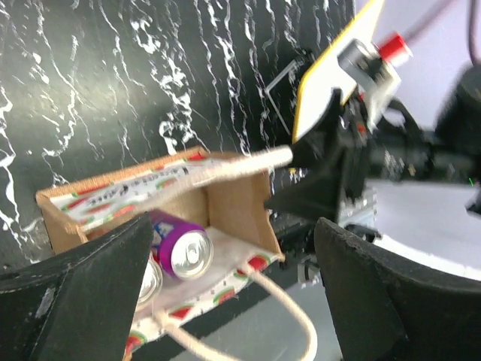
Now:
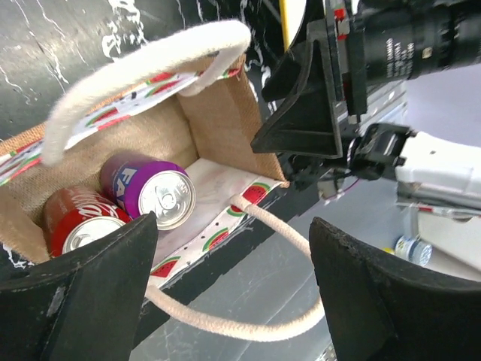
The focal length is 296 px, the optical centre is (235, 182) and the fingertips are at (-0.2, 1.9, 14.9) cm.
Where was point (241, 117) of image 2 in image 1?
[256, 202]
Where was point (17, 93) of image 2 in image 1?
[91, 150]
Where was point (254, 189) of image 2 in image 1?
[257, 258]
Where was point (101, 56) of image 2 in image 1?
[157, 134]
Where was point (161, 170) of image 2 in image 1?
[190, 230]
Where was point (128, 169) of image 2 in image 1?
[164, 224]
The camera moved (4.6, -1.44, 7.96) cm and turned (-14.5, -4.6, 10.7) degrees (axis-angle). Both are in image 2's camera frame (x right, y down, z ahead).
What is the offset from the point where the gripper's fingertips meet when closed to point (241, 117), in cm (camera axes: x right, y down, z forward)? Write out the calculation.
In image 1: (256, 202)
Lens distortion: small
Without the rotation = (256, 202) rotated by (14.5, 4.6, -10.7) degrees = (277, 120)
Parallax in x = 277 - 241 = 36 px
Pixels from centre = 277 - 235 = 42 px
Depth = (focal length · move right - pixels from centre · move ahead) / parallax = (296 · 4.6 - 42 · 7.96) / 36 = (1361.6 - 334.32) / 36 = 1027.28 / 36 = 28.5 cm
Right of the camera = (x - centre x) · depth / focal length = (241 - 235) · 28.5 / 296 = 0.6 cm
Down from the camera = (y - centre y) · depth / focal length = (117 - 182) · 28.5 / 296 = -6.3 cm
From the fingertips = (right, down, depth) - fingertips = (0.6, -6.3, 28.5) - (-0.2, 1.9, 14.9) = (0.8, -8.2, 13.6) cm
Between the fingers? no
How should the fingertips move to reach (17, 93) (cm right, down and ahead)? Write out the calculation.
In image 1: (91, 150)
Lens distortion: small
Without the rotation = (91, 150) rotated by (14.5, 4.6, -10.7) degrees = (103, 100)
Parallax in x = 103 - 17 = 86 px
Pixels from centre = 103 - 235 = -132 px
Depth = (focal length · move right - pixels from centre · move ahead) / parallax = (296 · 4.6 - (-132) · 7.96) / 86 = (1361.6 - (-1050.72)) / 86 = 2412.32 / 86 = 28.1 cm
Right of the camera ≈ -21.0 cm
Down from the camera ≈ -8.5 cm
From the fingertips = (right, down, depth) - fingertips = (-21.0, -8.5, 28.1) - (-0.2, 1.9, 14.9) = (-20.8, -10.4, 13.2) cm
Between the fingers? no
